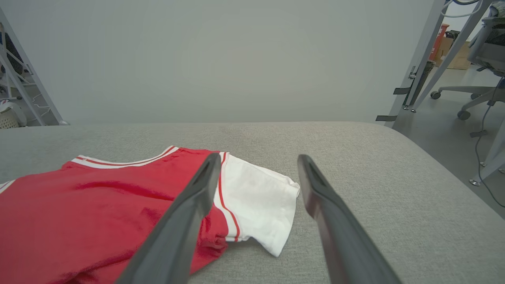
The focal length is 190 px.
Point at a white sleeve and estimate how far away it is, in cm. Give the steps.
Position in the image: (260, 191)
Edge pixels: (220, 194), (293, 218)
Size in pixels = sqrt((293 - 220)^2 + (218 - 194)^2) = 77 px
True size ≈ 8.8 cm
Depth = focal length * true size / size in pixels = 190 * 8.8 / 77 = 21.7 cm
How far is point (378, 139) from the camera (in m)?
0.365
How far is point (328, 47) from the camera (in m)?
0.480
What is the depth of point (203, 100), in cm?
58.4
